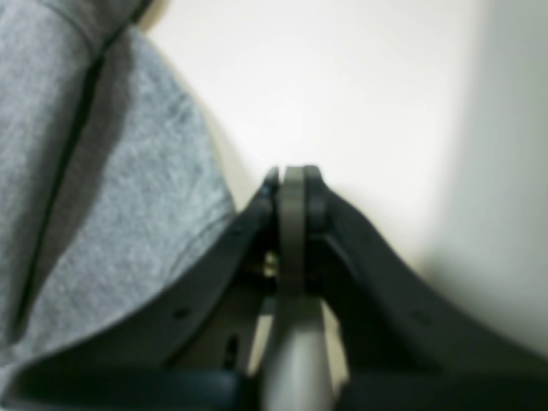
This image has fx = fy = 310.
the table seen at (331, 86) to the shirt seen at (17, 170) straight line	14.0 cm
the table seen at (331, 86) z-depth	13.6 cm
point (124, 138) camera distance	14.8 cm
